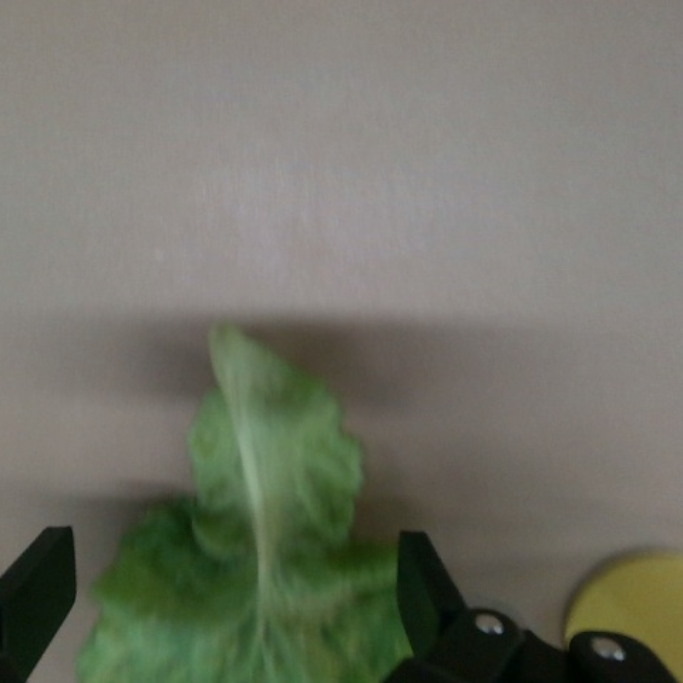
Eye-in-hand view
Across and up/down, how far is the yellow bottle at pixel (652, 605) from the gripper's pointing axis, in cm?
To center the yellow bottle at pixel (652, 605) on the tool axis, the gripper moves 13.9 centimetres to the right and 3.2 centimetres down.
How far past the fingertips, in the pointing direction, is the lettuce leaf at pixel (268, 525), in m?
About 0.021 metres.
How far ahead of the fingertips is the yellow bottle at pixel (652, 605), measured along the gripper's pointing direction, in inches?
Something like 0.7 inches.
